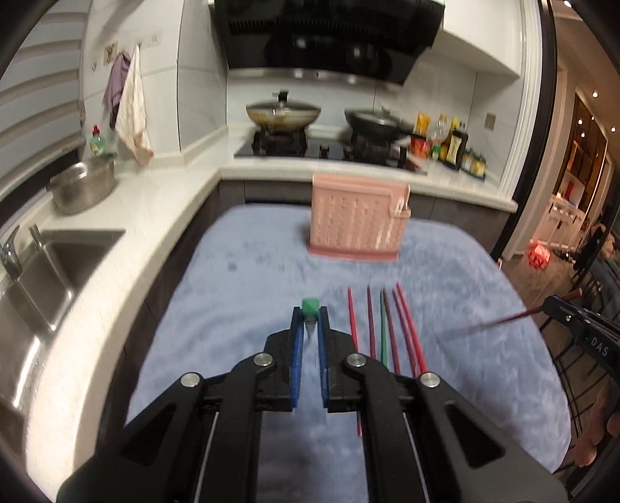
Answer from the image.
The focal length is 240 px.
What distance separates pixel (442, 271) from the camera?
0.448 meters

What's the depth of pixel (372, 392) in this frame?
0.062 meters

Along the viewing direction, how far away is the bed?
bed not found

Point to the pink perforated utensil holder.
(359, 219)

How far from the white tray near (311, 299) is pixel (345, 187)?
no white tray in this image

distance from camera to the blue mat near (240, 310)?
0.349 meters

